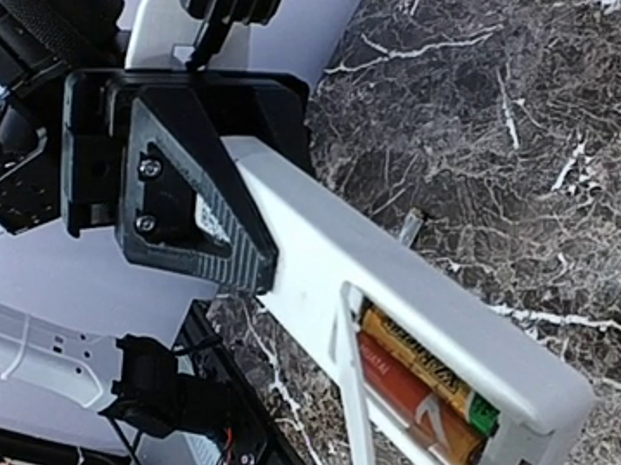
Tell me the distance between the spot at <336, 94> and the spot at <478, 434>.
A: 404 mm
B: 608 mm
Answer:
B: 608 mm
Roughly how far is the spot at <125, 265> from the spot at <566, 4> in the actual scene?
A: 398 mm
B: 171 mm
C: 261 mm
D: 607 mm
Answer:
D: 607 mm
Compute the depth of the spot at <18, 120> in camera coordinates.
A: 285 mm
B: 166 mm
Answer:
A: 285 mm
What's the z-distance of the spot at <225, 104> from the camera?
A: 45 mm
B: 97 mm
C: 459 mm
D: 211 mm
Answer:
D: 211 mm
